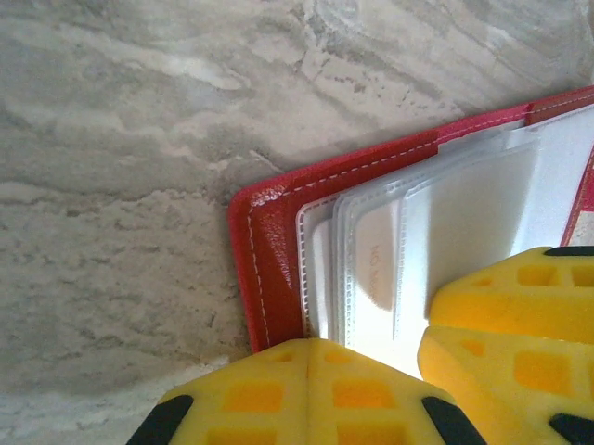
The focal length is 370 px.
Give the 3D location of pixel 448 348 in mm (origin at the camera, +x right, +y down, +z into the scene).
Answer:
(36, 30, 88)

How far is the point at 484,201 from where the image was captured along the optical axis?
0.114 m

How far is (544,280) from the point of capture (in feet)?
0.343

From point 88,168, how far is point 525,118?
0.126 meters

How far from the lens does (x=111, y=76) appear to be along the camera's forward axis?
0.052 m

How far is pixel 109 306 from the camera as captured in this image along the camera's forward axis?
64 millimetres

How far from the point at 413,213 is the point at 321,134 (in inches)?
1.34

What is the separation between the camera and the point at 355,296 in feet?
0.302

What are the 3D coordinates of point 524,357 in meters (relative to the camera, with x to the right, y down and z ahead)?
(0.050, 0.030, 0.080)

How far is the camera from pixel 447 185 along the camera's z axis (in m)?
0.099

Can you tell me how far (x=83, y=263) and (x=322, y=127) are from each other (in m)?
0.051

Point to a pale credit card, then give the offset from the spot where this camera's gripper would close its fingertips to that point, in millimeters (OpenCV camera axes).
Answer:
(380,264), offset (19, -24, 0)

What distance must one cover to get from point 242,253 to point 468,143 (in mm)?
74

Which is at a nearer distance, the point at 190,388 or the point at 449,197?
the point at 190,388

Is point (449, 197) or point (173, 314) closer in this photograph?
point (173, 314)

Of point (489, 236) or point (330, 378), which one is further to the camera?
point (489, 236)

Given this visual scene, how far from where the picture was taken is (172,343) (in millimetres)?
75

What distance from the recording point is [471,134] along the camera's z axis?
0.104m
